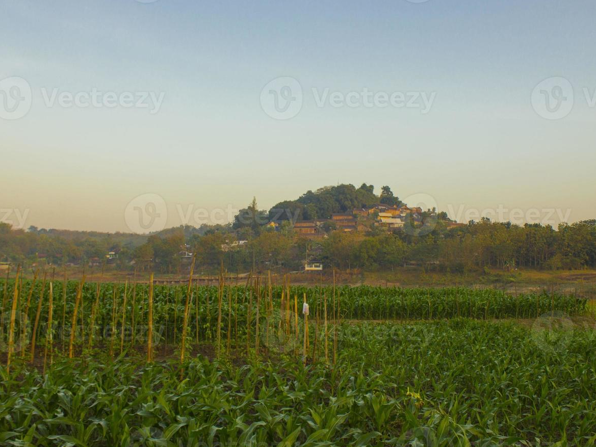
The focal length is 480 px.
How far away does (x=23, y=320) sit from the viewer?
799 cm

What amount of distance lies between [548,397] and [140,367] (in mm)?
4994

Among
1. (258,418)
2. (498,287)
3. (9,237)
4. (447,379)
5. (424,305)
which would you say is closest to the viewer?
(258,418)

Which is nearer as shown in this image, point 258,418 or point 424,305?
point 258,418

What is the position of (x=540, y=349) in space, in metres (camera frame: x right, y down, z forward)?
(4.27, 2.22, 8.33)

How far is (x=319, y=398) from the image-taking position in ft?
16.0

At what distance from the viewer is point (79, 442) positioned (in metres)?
3.27

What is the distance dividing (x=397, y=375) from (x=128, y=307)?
6091mm

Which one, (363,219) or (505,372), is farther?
(363,219)

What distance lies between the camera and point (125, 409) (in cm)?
381

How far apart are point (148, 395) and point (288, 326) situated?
396 centimetres

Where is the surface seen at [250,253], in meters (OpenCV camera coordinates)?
(-5.04, 3.19, 51.88)

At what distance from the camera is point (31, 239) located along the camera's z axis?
62.9 m

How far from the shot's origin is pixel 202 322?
1004 cm

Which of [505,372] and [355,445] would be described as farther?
[505,372]

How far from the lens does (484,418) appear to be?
13.6 feet

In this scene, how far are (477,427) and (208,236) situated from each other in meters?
50.8

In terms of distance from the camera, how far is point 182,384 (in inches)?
173

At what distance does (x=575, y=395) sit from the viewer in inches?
231

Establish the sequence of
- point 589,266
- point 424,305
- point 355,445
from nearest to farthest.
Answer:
point 355,445 → point 424,305 → point 589,266

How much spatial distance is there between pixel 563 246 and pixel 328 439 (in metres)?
47.3

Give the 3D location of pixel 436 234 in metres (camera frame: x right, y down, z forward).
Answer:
(15.61, 1.28, 53.83)

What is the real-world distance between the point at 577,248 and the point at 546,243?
2.58 meters
